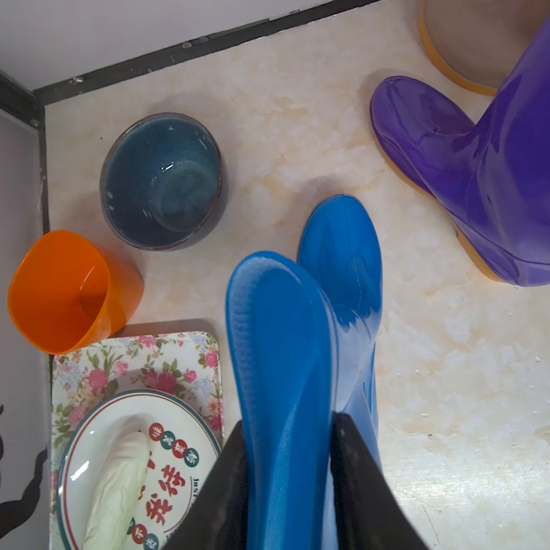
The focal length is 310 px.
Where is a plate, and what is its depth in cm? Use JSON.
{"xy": [149, 411], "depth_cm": 34.8}
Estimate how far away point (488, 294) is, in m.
0.32
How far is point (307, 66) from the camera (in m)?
0.38
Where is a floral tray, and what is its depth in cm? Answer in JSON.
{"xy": [171, 363], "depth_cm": 36.3}
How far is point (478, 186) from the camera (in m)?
0.24
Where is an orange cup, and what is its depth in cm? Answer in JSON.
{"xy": [76, 289], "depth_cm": 38.6}
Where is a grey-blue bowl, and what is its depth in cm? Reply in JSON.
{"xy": [162, 180], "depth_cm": 37.5}
